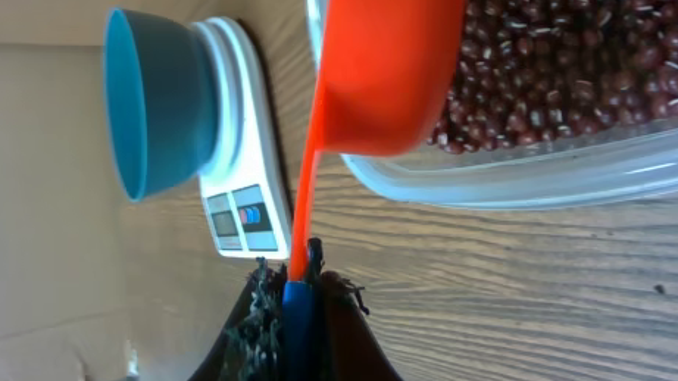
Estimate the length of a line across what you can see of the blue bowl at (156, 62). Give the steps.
Physical size ≈ 13.6 cm
Edge pixels: (152, 16), (169, 185)
Apparent size = √((169 - 152)² + (185 - 16)²) = 170 px
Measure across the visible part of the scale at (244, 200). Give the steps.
Physical size ≈ 21.0 cm
Edge pixels: (210, 18), (255, 257)
Apparent size = √((255 - 210)² + (257 - 18)²) = 243 px
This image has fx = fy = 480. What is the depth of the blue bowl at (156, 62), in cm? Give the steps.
Depth = focal length × physical size / apparent size = 480 × 13.6 / 170 = 38.4 cm
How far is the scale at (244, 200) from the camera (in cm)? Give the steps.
Depth = focal length × physical size / apparent size = 480 × 21.0 / 243 = 41.5 cm
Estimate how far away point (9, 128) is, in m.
1.02
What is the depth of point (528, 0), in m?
0.16
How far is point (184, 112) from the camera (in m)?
0.36
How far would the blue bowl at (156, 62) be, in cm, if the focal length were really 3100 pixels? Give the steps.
Depth = focal length × physical size / apparent size = 3100 × 13.6 / 170 = 248.0 cm
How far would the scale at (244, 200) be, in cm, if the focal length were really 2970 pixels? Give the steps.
Depth = focal length × physical size / apparent size = 2970 × 21.0 / 243 = 256.7 cm
